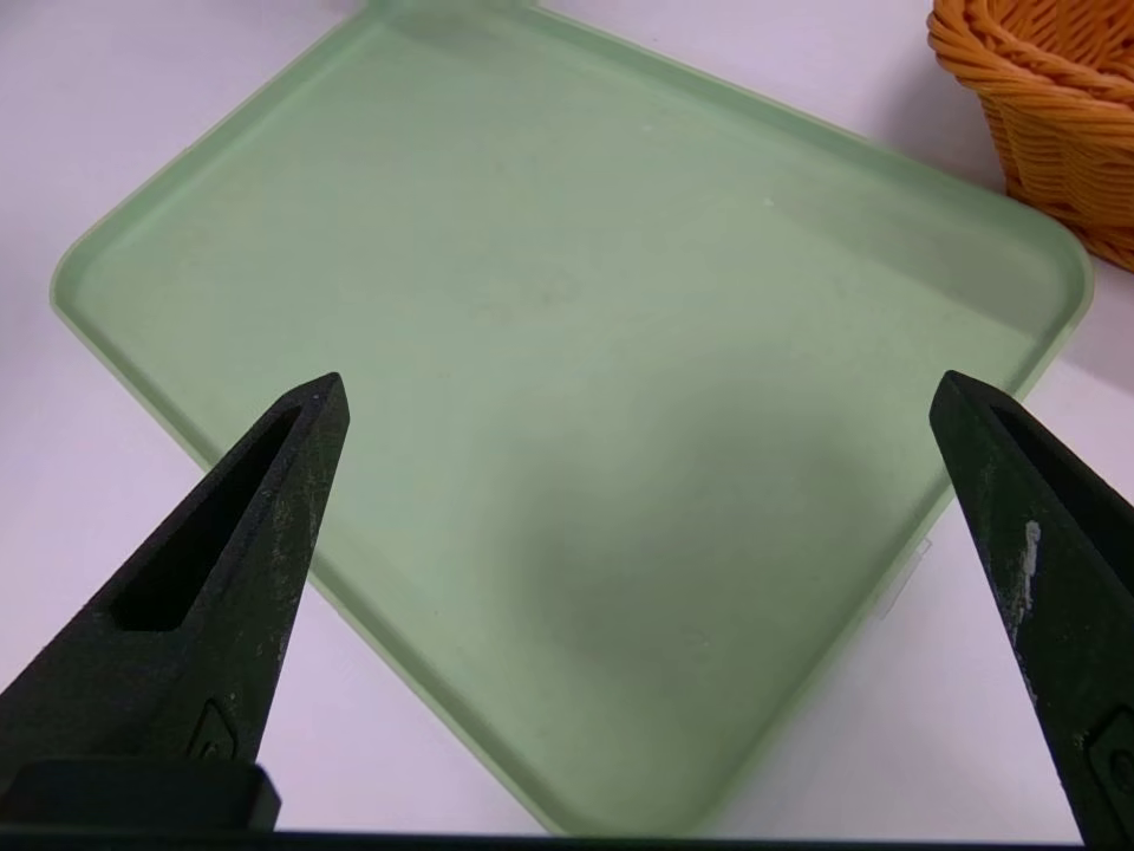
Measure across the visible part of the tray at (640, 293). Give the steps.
True size ~ 27.3 cm
Edge pixels: (325, 595), (814, 119)
Size in pixels = sqrt((814 - 325)**2 + (595 - 119)**2) = 682 px
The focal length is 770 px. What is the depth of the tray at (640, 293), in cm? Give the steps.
Depth = focal length * true size / size in pixels = 770 * 27.3 / 682 = 30.8 cm
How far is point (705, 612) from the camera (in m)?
0.244
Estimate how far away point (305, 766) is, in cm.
24.7
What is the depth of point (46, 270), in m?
0.388
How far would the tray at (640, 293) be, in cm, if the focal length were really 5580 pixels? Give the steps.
Depth = focal length * true size / size in pixels = 5580 * 27.3 / 682 = 223.4 cm
